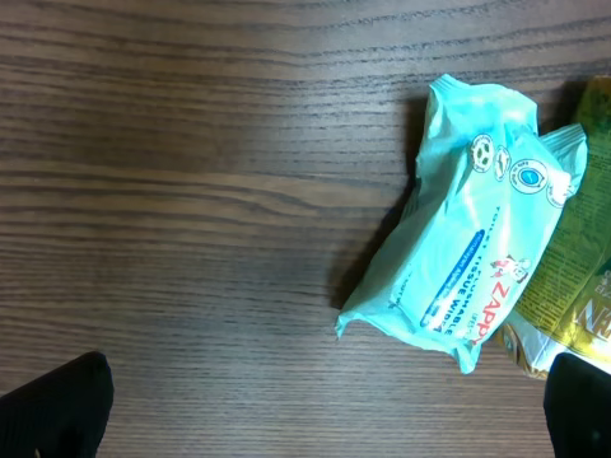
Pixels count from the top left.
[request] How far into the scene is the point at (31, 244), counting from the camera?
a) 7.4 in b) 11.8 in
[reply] a) 7.4 in
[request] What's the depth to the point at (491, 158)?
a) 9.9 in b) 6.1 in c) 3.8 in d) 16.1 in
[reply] b) 6.1 in
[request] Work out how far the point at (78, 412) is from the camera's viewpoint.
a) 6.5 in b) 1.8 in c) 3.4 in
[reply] c) 3.4 in
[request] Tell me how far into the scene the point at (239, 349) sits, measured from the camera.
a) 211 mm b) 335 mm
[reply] a) 211 mm
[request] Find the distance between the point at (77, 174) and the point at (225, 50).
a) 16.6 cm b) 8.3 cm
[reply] b) 8.3 cm
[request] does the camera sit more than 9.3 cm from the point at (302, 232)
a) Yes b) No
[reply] a) Yes
